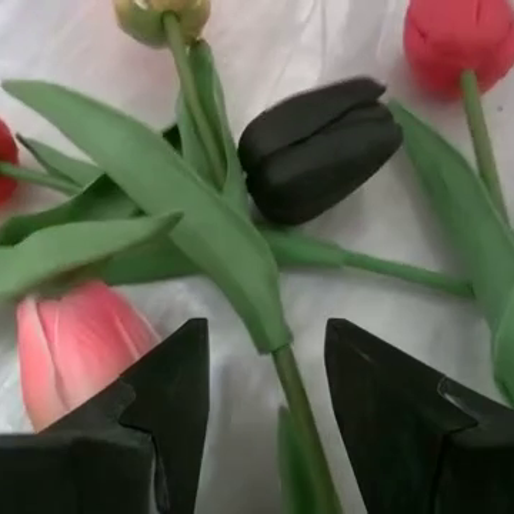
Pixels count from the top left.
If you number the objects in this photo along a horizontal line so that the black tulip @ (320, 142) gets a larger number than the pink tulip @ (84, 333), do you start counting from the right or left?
left
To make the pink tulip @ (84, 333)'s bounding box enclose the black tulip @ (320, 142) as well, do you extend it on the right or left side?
right
